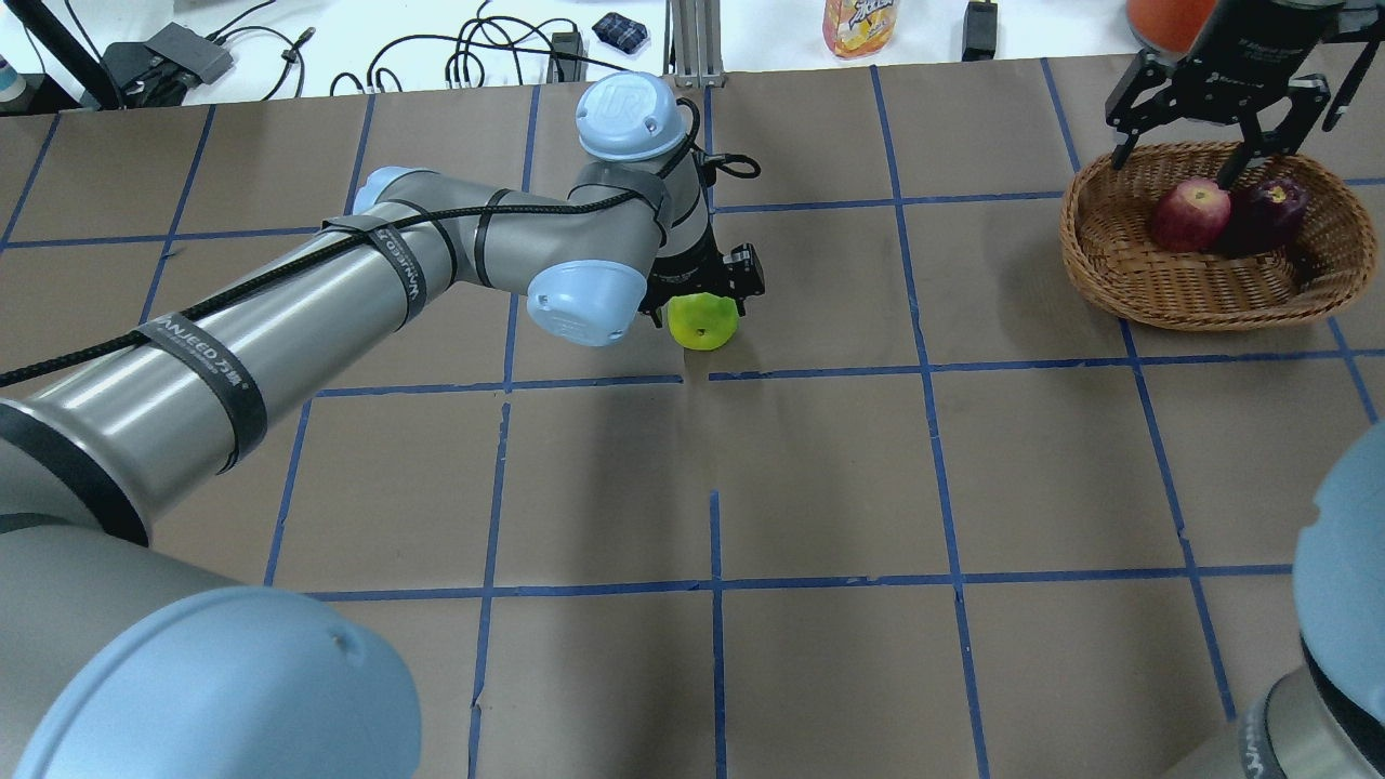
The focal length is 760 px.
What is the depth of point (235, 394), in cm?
36.9
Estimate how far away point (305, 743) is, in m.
0.22
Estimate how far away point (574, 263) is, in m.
0.51
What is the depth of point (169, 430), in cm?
34.0
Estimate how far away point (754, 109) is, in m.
1.05
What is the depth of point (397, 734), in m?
0.27
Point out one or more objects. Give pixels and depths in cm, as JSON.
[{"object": "dark red apple", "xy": [1267, 219], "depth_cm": 83.4}, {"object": "red yellow apple", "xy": [1192, 215], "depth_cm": 84.4}, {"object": "grey adapter box", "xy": [205, 57], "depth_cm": 123.1}, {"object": "aluminium frame post", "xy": [696, 24], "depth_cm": 97.2}, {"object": "black power adapter", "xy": [979, 16], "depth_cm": 116.9}, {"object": "wicker basket", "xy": [1164, 235], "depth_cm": 88.3}]
